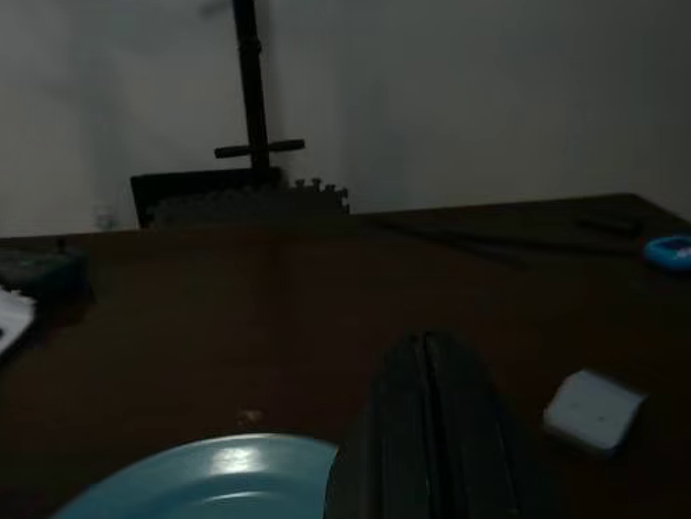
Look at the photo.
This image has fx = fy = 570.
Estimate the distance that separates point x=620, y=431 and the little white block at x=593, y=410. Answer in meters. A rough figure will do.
0.02 m
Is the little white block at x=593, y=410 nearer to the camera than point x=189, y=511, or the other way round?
Point x=189, y=511 is nearer the lens.
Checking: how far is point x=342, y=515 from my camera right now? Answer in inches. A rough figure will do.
I'd say 3 in.
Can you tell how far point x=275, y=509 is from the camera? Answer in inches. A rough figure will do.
12 in.
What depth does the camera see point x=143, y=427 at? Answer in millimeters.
Depth: 387 mm.
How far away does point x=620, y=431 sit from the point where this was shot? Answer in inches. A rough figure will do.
It's roughly 13 in from the lens.
